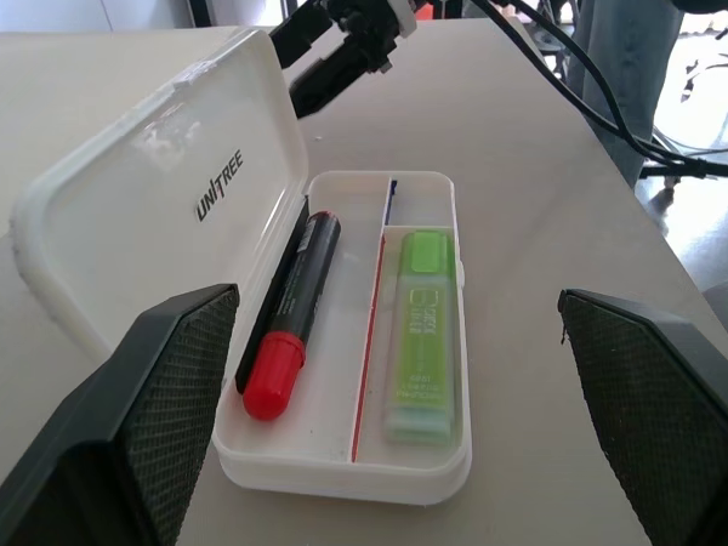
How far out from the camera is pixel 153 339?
0.069m

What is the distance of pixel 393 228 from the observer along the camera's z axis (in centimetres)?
25.0

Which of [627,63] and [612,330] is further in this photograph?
[627,63]

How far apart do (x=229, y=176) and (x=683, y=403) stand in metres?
0.173

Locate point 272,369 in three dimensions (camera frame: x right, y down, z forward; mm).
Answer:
(-33, 34, 171)

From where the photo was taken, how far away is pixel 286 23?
0.972 ft

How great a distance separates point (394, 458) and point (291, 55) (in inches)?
9.89

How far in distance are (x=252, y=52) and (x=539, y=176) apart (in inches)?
7.98

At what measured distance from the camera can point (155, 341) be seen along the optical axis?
0.069m

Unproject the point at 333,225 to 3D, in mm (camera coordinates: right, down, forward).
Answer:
(-16, -25, 246)

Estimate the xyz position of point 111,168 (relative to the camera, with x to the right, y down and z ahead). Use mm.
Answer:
(-65, -27, 123)

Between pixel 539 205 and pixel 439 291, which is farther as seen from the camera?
pixel 539 205

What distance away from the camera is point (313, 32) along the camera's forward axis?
297 mm

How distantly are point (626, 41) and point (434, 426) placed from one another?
3.699ft

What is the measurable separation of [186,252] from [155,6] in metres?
1.006

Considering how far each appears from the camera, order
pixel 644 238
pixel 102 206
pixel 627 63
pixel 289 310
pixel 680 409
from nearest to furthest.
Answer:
pixel 680 409
pixel 102 206
pixel 289 310
pixel 644 238
pixel 627 63

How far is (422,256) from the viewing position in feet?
0.731

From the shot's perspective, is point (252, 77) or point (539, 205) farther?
point (539, 205)

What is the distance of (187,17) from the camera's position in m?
1.029

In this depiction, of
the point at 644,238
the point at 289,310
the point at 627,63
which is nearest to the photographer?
the point at 289,310

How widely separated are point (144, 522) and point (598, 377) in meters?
0.076

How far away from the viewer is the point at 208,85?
0.174m

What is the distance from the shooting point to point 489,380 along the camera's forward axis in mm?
201
